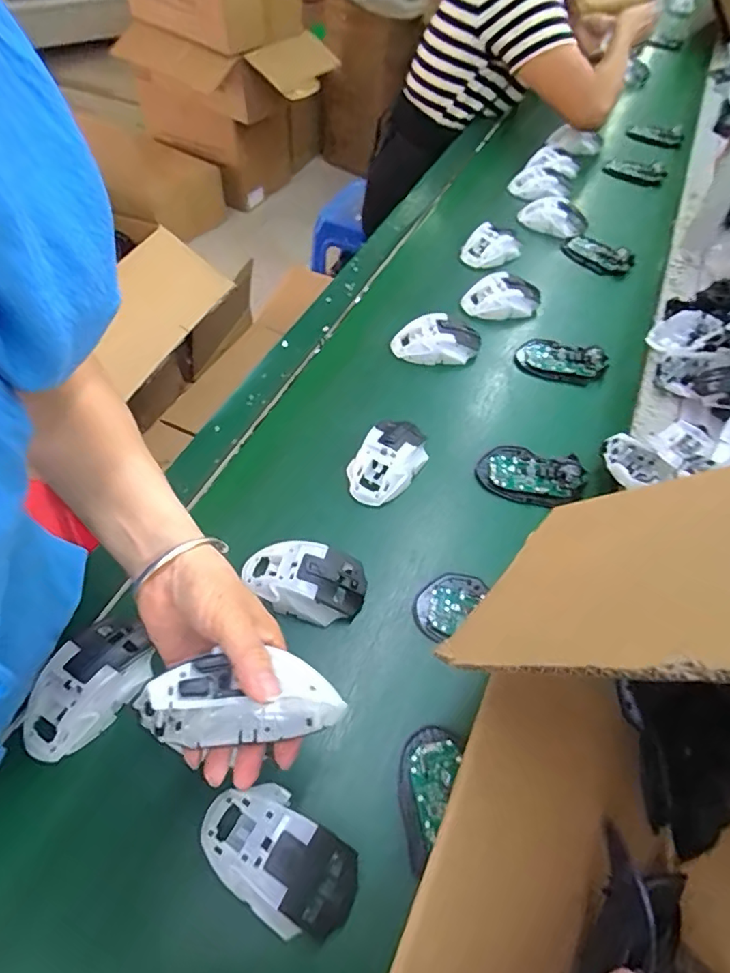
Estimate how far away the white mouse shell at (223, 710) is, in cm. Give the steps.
Opposite edges: (133, 709), (336, 689)
Actual size ≈ 12.0 cm
Apparent size = √((336 - 133)² + (709 - 689)²) = 204 px
Focal length ≈ 530 px
Depth = focal length · actual size / apparent size = 530 · 12.0 / 204 = 31.2 cm
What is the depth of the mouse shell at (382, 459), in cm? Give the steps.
Opposite edges: (414, 425), (356, 502)
Actual size ≈ 10.6 cm
Apparent size = √((414 - 356)² + (502 - 425)²) = 96 px
Depth = focal length · actual size / apparent size = 530 · 10.6 / 96 = 58.5 cm
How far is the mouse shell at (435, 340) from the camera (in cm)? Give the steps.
Opposite edges: (390, 342), (481, 342)
Actual size ≈ 12.1 cm
Apparent size = 481 - 390 = 91 px
Depth = focal length · actual size / apparent size = 530 · 12.1 / 91 = 70.5 cm
